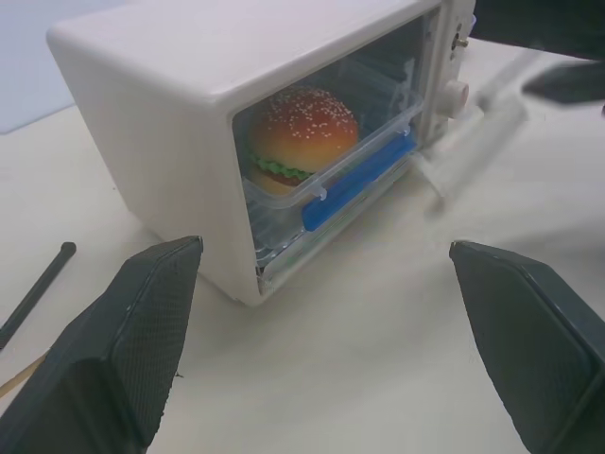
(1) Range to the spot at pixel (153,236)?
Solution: Looks like 35.5 cm.
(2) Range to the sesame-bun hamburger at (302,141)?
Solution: Looks like 26.6 cm.
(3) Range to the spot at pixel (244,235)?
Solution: Looks like 22.4 cm.
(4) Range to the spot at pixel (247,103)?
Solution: Looks like 16.8 cm.
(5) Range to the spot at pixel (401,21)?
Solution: Looks like 23.0 cm.
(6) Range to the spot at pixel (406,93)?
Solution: Looks like 32.1 cm.
